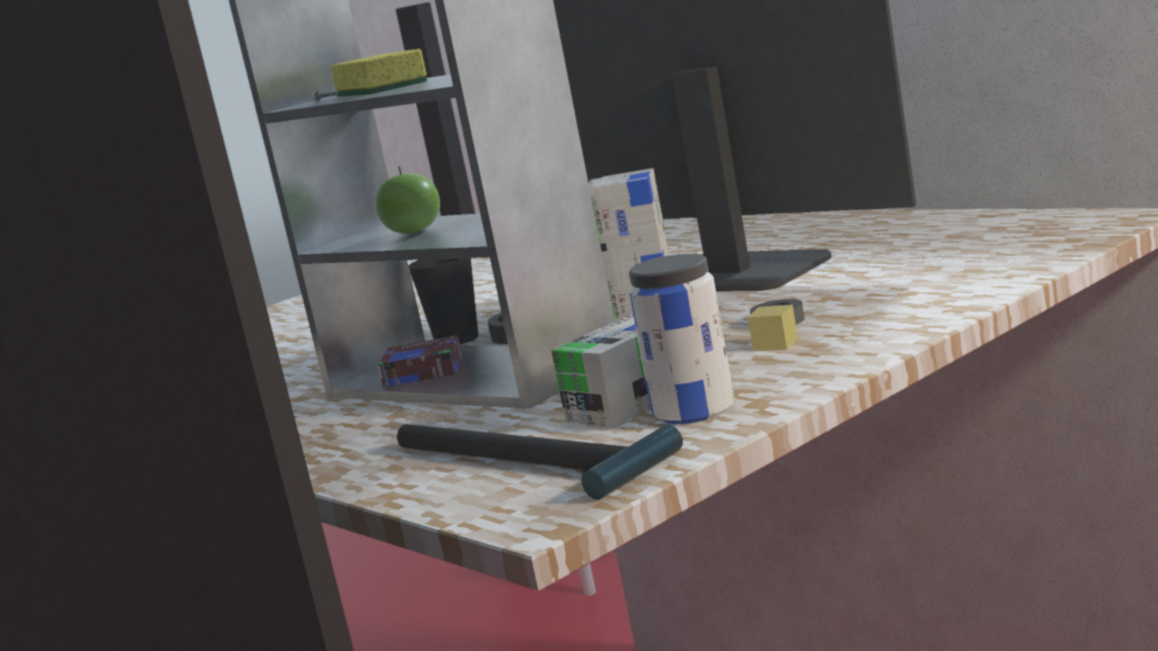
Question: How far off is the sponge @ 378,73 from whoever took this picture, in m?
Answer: ~1.55 meters

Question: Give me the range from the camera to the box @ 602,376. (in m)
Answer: ~1.35 meters

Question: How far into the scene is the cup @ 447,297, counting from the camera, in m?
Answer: ~1.79 meters

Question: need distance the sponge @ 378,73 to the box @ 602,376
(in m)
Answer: ~0.45 meters

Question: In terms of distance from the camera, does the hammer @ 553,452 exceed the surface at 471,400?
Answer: nope

